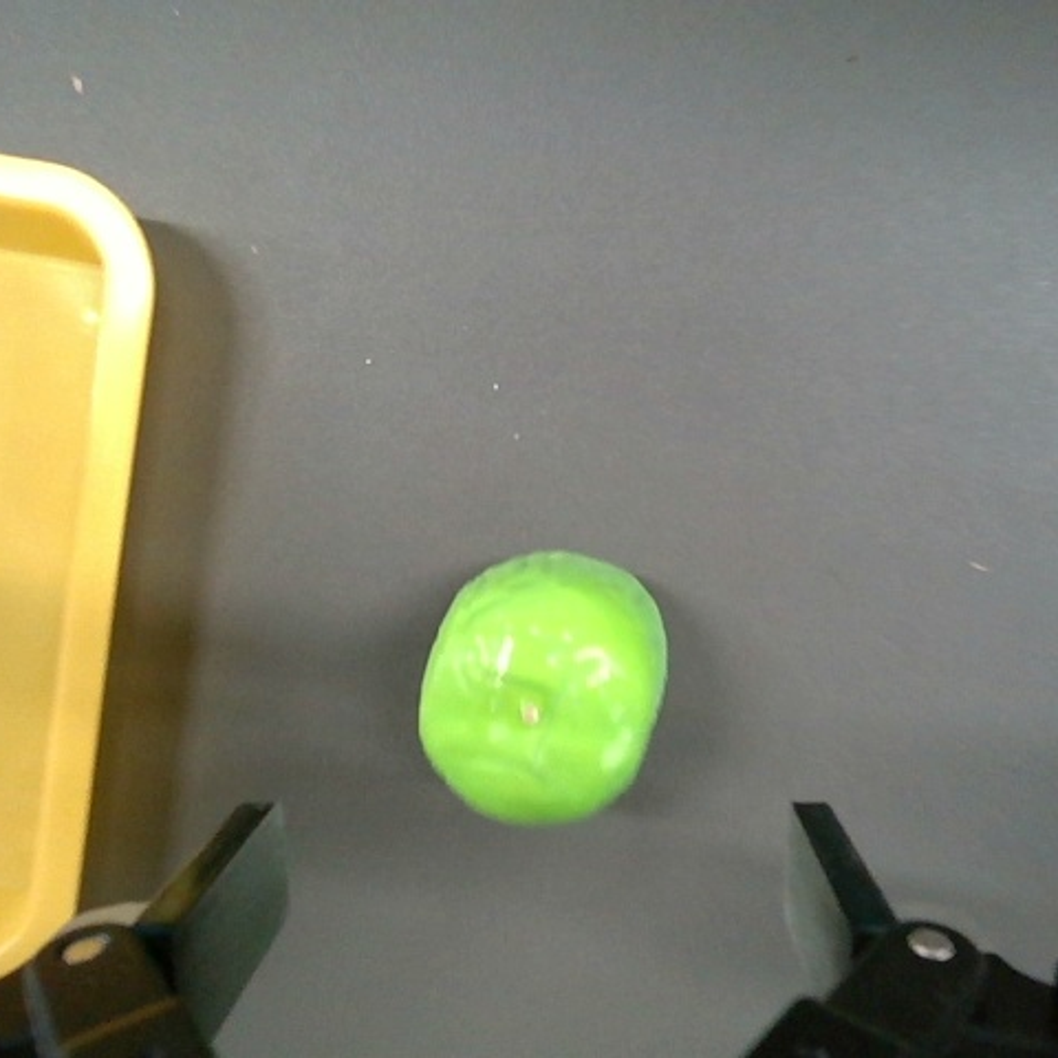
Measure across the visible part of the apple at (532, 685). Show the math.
True size ≈ 6.3 cm
Opposite edges: (429, 660), (658, 717)
Size in the image = √((658 - 429)² + (717 - 660)²) = 236 px
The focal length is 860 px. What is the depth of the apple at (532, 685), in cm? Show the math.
Depth = focal length · true size / size in the image = 860 · 6.3 / 236 = 23.0 cm
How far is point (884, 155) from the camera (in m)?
0.266
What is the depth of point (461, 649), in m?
0.223
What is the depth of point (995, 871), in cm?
27.9
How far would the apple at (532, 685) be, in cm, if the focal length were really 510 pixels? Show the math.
Depth = focal length · true size / size in the image = 510 · 6.3 / 236 = 13.6 cm
